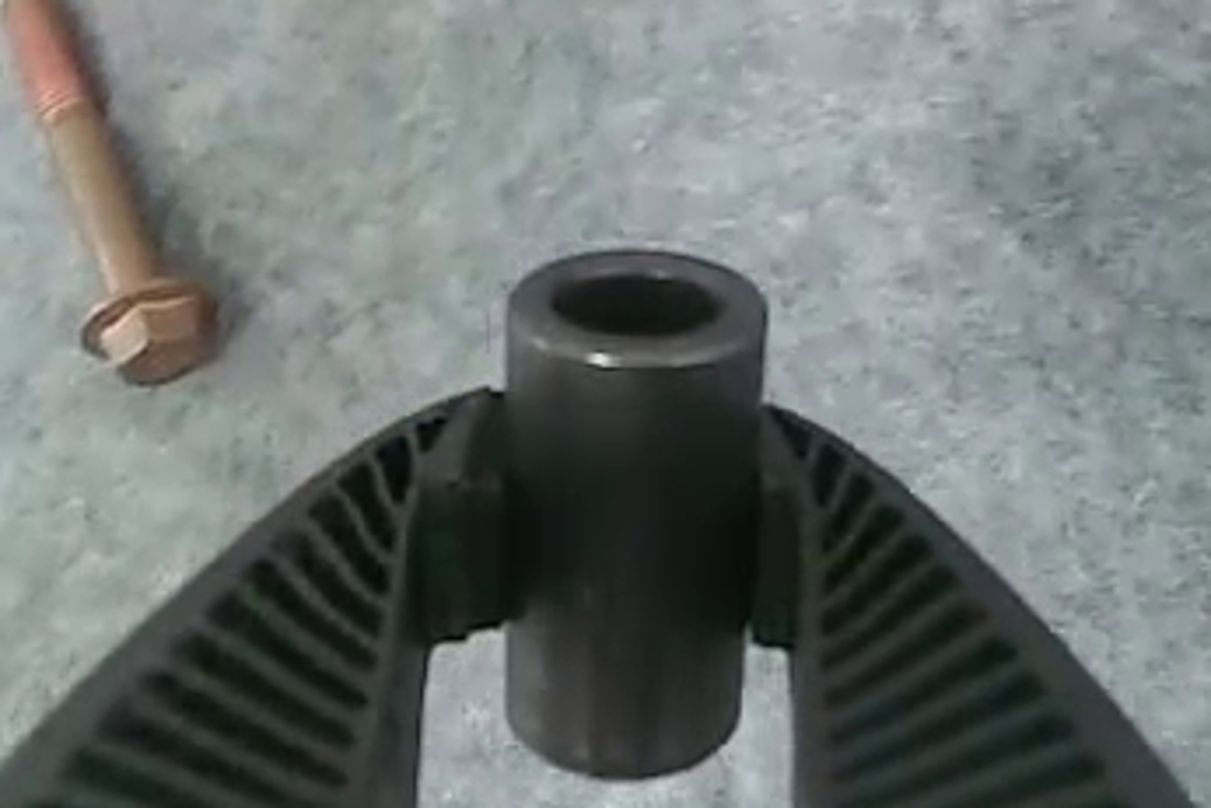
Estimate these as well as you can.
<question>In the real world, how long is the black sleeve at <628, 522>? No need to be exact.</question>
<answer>Roughly 4 cm</answer>
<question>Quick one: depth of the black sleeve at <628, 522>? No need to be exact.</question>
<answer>Roughly 10 cm</answer>
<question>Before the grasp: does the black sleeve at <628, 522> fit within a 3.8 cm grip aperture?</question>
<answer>Yes</answer>
